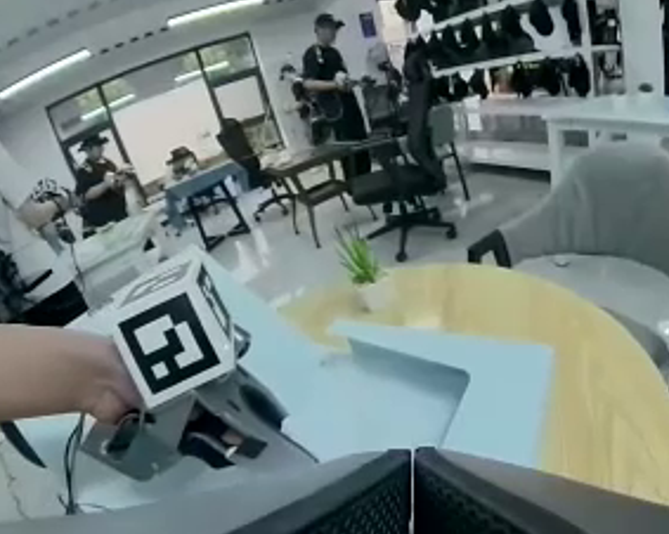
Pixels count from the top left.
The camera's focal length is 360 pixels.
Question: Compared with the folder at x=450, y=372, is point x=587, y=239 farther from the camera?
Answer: yes

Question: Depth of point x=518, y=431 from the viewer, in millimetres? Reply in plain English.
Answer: From where the picture was taken, point x=518, y=431 is about 213 mm away.

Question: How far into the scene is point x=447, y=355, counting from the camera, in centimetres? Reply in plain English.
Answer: The distance between the lens and point x=447, y=355 is 30.1 cm.

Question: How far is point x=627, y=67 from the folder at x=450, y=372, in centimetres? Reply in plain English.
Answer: Point x=627, y=67 and the folder at x=450, y=372 are 284.5 cm apart.

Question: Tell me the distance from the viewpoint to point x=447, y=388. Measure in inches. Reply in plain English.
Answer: Point x=447, y=388 lies at roughly 12.1 in from the camera.

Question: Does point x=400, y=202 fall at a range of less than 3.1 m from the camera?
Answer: yes

